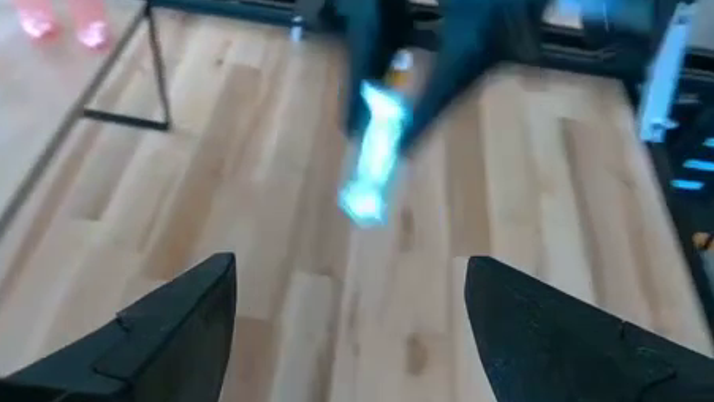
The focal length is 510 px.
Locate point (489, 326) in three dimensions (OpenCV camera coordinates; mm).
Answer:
(25, 23, 98)

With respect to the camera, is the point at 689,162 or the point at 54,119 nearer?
the point at 54,119

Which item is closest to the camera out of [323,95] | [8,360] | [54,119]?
[54,119]

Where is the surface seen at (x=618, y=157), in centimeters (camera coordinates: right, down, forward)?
(28.6, -4.8, 58.7)

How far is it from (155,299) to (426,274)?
15.53 inches

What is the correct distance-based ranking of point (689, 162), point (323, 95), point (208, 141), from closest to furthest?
point (208, 141) < point (323, 95) < point (689, 162)

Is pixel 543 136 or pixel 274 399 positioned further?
pixel 543 136

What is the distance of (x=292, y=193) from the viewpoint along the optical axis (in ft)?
1.61

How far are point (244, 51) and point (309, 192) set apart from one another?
0.23m

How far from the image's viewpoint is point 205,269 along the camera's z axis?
94mm

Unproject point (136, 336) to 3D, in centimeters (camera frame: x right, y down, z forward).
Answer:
(-2.9, 1.8, 6.6)

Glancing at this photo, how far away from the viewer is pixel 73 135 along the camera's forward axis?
0.49 m

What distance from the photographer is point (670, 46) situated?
596mm

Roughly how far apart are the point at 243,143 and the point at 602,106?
1.417ft

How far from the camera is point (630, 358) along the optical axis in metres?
0.07

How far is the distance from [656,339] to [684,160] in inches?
30.88

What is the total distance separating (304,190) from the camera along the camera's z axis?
0.50m

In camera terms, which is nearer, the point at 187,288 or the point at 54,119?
the point at 187,288

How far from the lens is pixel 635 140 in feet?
2.00

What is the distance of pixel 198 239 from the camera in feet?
1.46

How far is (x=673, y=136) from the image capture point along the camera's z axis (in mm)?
714

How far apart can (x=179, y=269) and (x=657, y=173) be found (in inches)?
19.97

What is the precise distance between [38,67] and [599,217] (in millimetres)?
512
